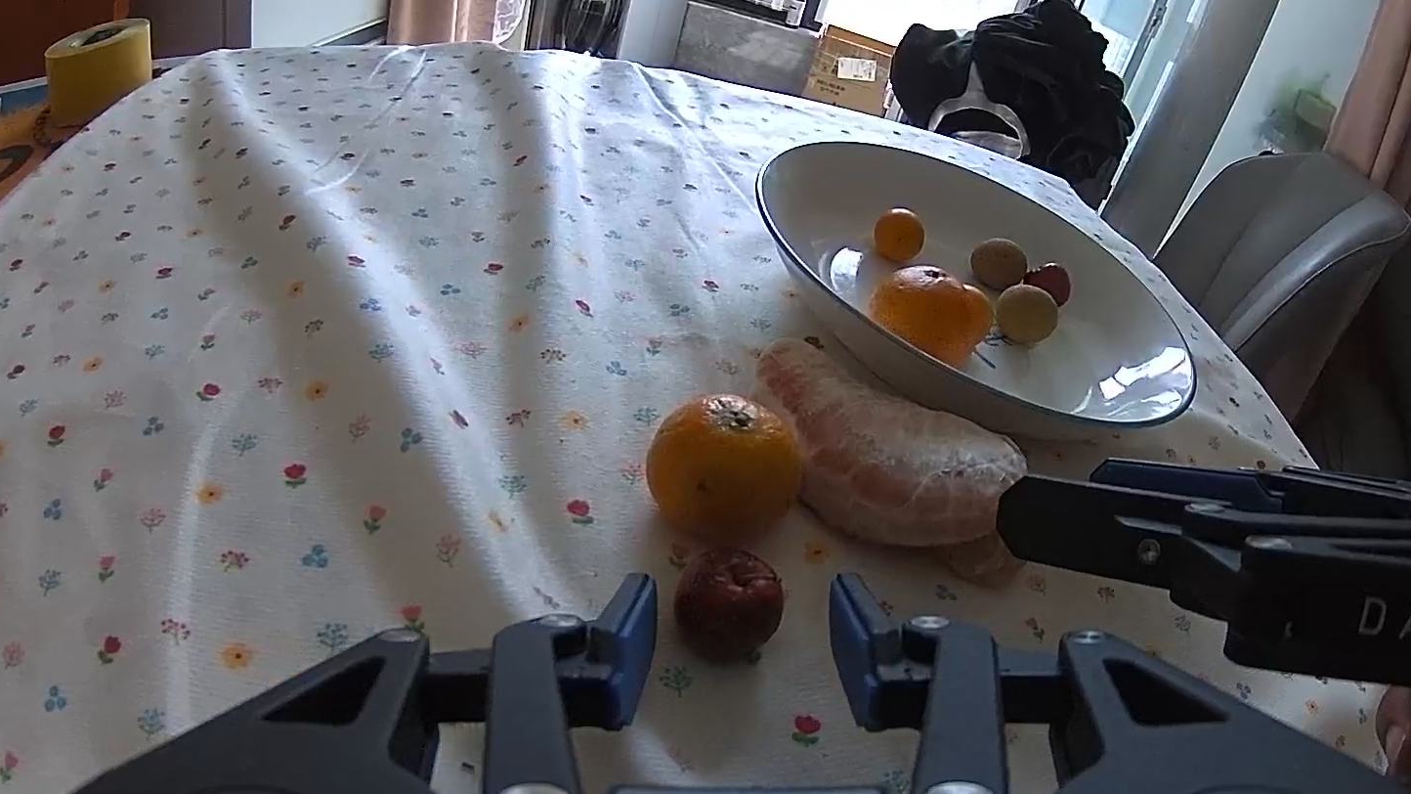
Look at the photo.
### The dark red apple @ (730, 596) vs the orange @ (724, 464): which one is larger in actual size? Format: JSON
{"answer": "orange"}

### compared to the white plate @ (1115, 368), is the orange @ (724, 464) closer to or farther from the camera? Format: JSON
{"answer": "closer"}

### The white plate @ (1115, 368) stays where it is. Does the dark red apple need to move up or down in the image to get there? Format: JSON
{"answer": "up"}

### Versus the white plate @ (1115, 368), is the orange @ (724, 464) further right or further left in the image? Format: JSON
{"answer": "left"}

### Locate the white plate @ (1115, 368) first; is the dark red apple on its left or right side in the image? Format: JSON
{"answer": "left"}

